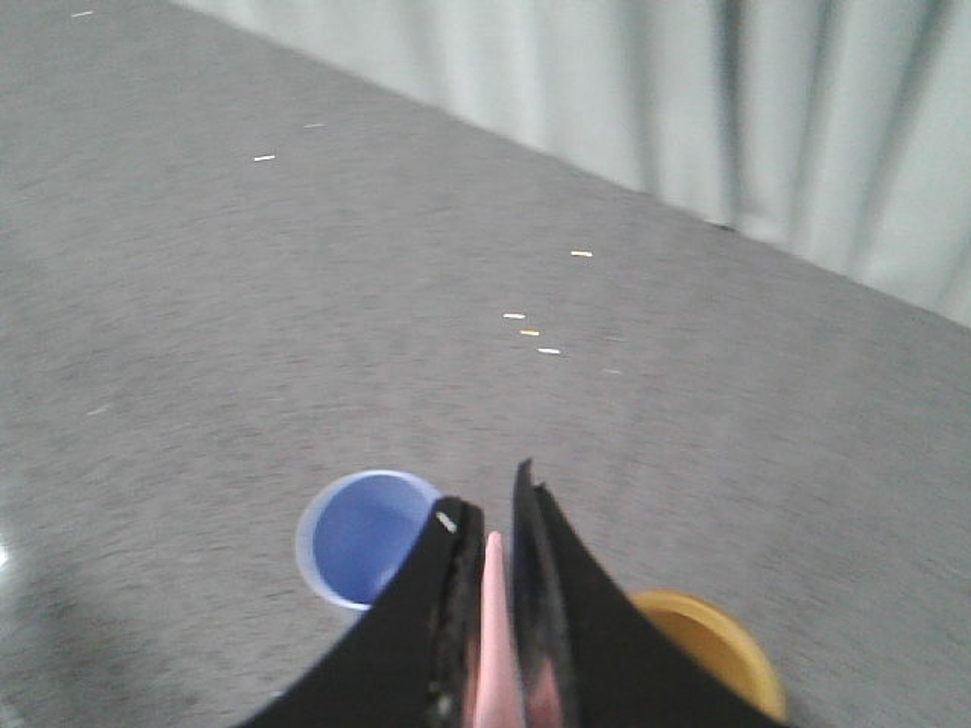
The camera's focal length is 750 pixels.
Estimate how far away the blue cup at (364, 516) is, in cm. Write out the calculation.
Actual size ≈ 7.6 cm
Endpoints: (320, 595), (391, 470)
Apparent size = √((391 − 320)² + (595 − 470)²) = 144 px
Depth = focal length × actual size ÷ apparent size = 750 × 7.6 ÷ 144 = 39.6 cm
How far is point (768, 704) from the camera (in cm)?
32.5
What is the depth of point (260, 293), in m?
0.662
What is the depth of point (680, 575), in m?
0.485
